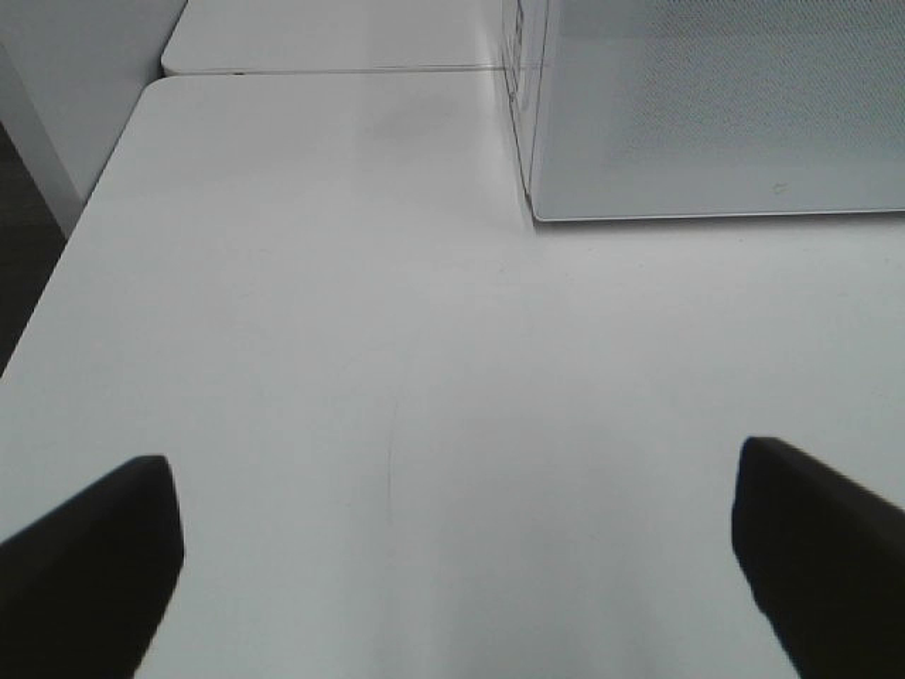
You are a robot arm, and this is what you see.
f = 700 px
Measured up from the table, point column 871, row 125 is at 9cm.
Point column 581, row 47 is 15cm above the table.
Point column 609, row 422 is 0cm above the table.
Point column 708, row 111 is 10cm above the table.
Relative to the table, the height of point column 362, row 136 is 0cm.
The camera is 35cm above the table.
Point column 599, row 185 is 5cm above the table.
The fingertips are 24cm off the table.
